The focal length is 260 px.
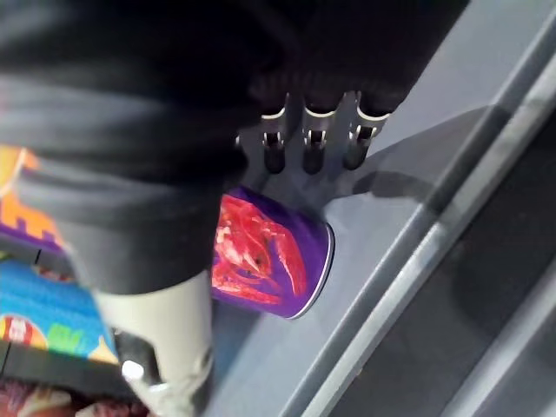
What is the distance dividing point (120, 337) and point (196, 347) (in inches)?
0.81

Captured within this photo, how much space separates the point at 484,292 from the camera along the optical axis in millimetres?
104

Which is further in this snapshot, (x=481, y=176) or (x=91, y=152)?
(x=481, y=176)

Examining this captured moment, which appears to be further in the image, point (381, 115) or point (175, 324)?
point (381, 115)

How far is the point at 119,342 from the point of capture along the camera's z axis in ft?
0.23

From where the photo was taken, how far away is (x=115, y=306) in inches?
2.52

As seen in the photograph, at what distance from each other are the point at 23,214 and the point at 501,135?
18.1 cm

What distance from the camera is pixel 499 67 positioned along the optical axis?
0.11 metres

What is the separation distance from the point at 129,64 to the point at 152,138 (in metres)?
0.01

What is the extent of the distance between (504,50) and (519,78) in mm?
17

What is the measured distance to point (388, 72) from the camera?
0.07m

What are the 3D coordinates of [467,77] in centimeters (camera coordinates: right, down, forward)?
(9.0, -6.5, 11.9)

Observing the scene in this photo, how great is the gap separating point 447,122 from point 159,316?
140mm

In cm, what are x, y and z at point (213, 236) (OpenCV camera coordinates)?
(-1.5, 0.4, 6.7)

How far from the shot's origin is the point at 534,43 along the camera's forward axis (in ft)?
0.33

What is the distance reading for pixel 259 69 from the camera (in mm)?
52

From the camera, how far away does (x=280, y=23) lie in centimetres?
4.7

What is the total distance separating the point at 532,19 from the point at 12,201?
0.21 meters

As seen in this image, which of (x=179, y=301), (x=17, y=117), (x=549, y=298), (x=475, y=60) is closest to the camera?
(x=17, y=117)

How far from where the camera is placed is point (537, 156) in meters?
0.10

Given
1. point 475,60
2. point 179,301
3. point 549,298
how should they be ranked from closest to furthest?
point 179,301 → point 549,298 → point 475,60

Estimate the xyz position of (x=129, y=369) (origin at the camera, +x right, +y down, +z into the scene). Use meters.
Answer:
(-0.039, 0.042, 0.073)

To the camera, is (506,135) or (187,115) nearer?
(187,115)
